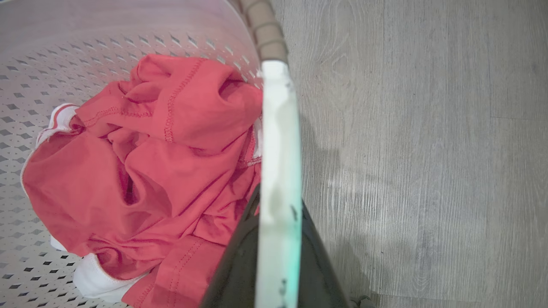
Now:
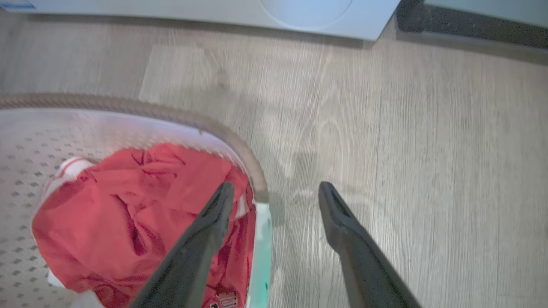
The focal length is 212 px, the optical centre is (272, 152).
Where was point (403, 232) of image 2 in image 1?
[407, 70]
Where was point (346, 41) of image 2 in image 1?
out of view
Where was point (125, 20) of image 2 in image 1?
out of view
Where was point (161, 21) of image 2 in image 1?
out of view
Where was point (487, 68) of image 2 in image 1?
out of view
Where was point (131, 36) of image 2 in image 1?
out of view
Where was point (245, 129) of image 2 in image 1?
[279, 14]
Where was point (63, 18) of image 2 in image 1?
out of view
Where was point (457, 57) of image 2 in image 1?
out of view
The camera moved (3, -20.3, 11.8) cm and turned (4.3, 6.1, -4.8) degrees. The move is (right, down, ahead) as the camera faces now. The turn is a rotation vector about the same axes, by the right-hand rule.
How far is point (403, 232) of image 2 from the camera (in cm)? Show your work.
Same point in image 1: (407, 70)
Lens distortion: small
Corrected for the turn = (407, 70) rotated by (-4.3, -6.1, 4.8) degrees = (380, 102)
Disparity in y = 102 - 232 = -130 px
Pixels from centre = 102 - 152 = -50 px
Depth = (focal length · move down - pixels from centre · move ahead) / disparity = (212 · (-20.3) - (-50) · 11.8) / (-130) = (-4303.6 - (-590)) / (-130) = -3713.6 / (-130) = 28.6 cm
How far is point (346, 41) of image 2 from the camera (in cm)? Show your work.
Same point in image 1: out of view, so can't triangulate
Depth ≈ 32.4 cm
